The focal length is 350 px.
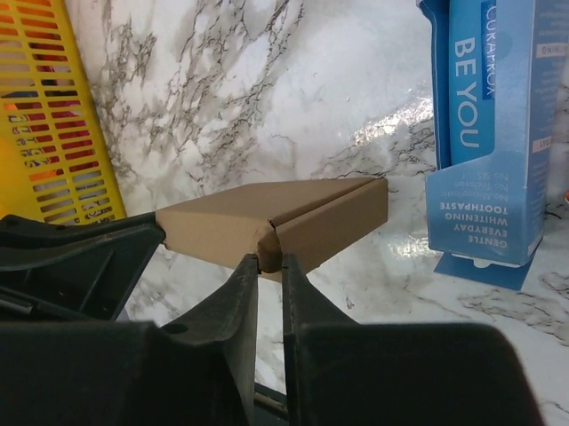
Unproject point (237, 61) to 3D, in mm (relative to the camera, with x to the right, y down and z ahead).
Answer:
(-36, -113, 257)

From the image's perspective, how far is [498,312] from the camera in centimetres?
17.0

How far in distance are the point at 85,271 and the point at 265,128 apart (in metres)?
0.160

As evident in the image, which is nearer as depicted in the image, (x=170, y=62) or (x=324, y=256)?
(x=324, y=256)

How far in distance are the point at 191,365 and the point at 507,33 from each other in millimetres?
131

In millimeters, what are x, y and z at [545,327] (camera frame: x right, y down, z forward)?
(117, 51, 156)

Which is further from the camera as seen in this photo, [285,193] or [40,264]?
[40,264]

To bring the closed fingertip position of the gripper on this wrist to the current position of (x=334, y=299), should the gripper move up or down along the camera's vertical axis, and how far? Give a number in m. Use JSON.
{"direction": "down", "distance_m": 0.042}

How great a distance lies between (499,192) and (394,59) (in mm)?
86

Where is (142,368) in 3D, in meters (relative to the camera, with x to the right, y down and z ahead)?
(-0.013, 0.014, 0.032)

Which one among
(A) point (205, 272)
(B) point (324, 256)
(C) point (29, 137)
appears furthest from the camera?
(C) point (29, 137)

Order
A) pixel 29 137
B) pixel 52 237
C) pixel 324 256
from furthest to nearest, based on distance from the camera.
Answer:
pixel 29 137, pixel 52 237, pixel 324 256

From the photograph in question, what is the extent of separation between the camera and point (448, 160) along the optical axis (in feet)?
0.510

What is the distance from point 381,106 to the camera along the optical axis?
7.24 inches

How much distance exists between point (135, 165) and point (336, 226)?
1.272 ft

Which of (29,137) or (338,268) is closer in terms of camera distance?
(338,268)

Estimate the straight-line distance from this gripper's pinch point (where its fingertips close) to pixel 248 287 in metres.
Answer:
0.046

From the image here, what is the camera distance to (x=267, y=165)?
26.8cm

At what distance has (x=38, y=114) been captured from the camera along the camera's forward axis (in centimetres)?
46.7

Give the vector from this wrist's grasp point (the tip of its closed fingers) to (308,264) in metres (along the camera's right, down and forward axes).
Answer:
(0.016, 0.003, 0.008)

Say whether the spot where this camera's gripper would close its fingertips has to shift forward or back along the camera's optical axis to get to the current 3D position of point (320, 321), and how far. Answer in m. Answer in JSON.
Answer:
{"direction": "back", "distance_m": 0.072}

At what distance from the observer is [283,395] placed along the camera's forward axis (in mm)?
60

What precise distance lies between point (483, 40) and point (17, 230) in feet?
0.970

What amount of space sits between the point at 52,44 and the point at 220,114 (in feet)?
1.175

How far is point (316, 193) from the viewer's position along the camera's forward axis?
18.0cm

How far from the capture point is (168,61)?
1.081 feet

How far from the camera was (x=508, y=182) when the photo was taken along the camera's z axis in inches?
4.80
